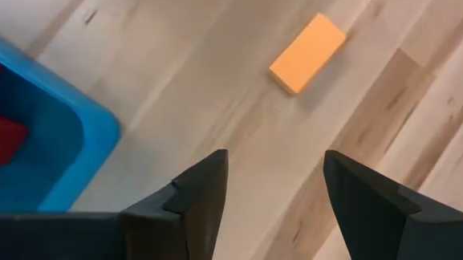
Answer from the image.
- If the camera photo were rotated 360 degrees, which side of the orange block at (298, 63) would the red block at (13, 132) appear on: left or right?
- Left.
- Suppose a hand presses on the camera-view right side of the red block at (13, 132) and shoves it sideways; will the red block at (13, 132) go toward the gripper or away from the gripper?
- Away from the gripper.
